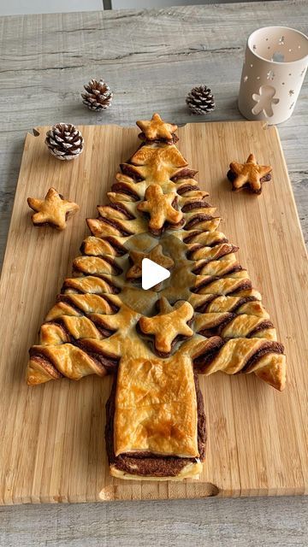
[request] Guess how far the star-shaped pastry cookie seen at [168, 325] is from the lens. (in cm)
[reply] Estimated at 86.7 cm.
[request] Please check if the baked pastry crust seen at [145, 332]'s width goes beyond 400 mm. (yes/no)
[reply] No
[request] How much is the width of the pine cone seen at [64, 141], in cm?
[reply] Best guess: 4.7 cm.
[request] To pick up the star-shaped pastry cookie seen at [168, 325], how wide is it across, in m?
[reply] 0.059 m, roughly.
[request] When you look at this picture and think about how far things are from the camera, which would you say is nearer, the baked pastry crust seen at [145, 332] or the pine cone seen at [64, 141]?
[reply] Pretty sure it's the baked pastry crust.
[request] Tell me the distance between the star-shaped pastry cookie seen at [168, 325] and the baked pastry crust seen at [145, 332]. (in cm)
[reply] ~2.5 cm
